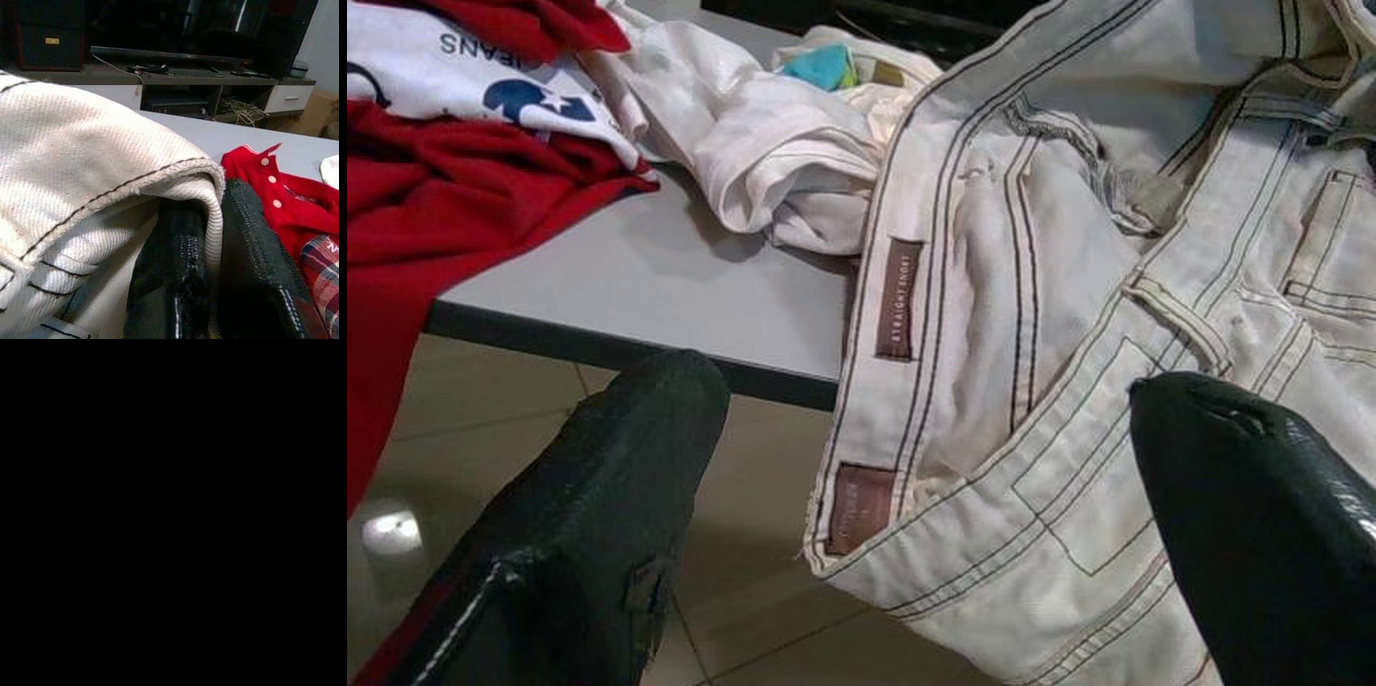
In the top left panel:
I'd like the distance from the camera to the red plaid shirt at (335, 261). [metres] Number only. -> 0.288
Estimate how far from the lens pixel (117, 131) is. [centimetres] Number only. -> 6.6
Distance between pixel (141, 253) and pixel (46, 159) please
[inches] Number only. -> 1.2
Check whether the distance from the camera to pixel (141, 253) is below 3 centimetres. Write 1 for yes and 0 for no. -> 0
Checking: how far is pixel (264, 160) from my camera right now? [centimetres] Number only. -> 43.4
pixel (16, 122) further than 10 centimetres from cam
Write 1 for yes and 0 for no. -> 0
